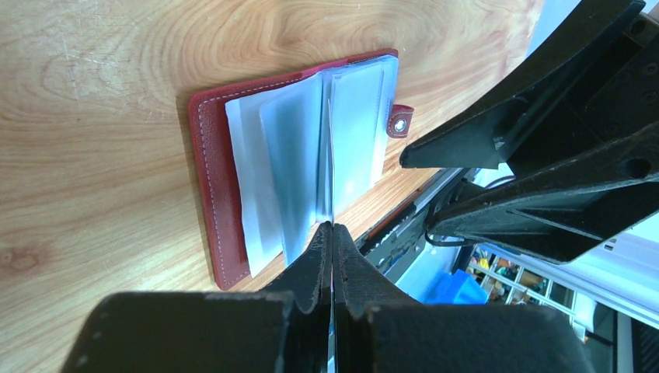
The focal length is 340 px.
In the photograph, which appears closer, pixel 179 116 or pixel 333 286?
pixel 333 286

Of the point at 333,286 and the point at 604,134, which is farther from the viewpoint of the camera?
the point at 604,134

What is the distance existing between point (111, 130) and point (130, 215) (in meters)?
0.03

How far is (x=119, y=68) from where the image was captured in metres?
0.10

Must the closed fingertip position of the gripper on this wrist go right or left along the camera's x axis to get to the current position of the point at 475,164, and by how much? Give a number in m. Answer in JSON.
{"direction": "right", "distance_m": 0.085}

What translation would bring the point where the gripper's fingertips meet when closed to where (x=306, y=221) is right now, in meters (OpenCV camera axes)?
(-0.017, 0.002, 0.060)

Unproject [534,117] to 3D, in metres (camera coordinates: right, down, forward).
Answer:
(0.105, -0.038, 0.177)

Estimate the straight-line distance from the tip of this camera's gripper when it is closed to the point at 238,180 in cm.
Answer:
4.7

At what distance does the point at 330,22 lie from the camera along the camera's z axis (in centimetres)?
17.0

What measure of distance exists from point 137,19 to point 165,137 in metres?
0.04

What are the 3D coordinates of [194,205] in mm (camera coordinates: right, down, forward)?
(-61, 7, 145)

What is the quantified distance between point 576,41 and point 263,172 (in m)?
0.16

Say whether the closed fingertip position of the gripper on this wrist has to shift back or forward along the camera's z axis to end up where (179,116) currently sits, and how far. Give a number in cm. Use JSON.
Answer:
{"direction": "back", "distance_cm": 2.5}

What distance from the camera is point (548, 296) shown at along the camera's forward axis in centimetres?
506.4

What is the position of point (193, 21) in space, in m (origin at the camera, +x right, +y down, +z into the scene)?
(-0.049, -0.058, 0.115)

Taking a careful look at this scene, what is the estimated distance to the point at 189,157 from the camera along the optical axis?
0.440 feet

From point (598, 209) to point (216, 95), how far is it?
17.0 cm

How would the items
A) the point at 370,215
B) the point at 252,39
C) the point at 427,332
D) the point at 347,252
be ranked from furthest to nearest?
1. the point at 370,215
2. the point at 252,39
3. the point at 347,252
4. the point at 427,332

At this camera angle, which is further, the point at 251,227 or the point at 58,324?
the point at 251,227

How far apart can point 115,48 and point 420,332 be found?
0.12 m

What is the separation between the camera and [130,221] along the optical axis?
12.4 centimetres

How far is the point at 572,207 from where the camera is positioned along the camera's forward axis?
15.0 cm

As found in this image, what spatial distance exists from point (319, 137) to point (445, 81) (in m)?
0.21

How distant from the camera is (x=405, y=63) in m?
0.25

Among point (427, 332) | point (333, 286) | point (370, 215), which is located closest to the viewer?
point (427, 332)

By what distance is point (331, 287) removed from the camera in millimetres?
81

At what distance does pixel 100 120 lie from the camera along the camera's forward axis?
4.08 inches
